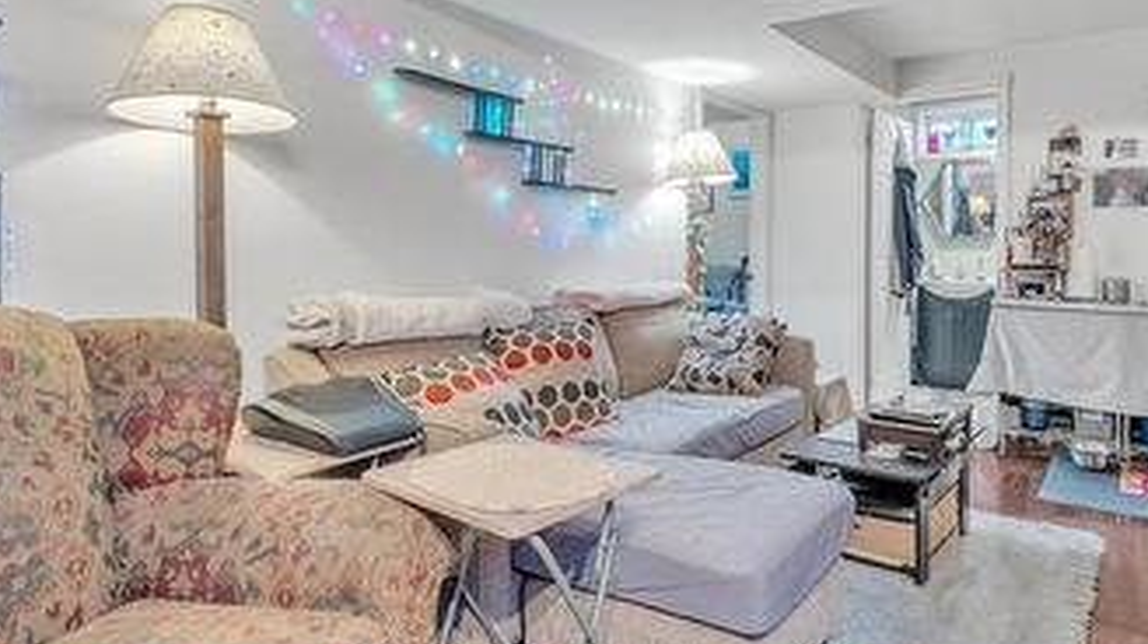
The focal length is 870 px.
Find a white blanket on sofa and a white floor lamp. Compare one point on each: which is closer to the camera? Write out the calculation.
White blanket on sofa: at (397, 316), depth ≈ 247.1 cm
White floor lamp: at (204, 106), depth ≈ 199.1 cm
Depths: 199.1 < 247.1
Closer to the camera: white floor lamp
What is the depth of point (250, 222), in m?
2.354
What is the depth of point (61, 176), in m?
1.971
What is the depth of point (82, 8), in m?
1.991
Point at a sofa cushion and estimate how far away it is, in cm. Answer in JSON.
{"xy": [715, 540], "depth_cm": 168.4}
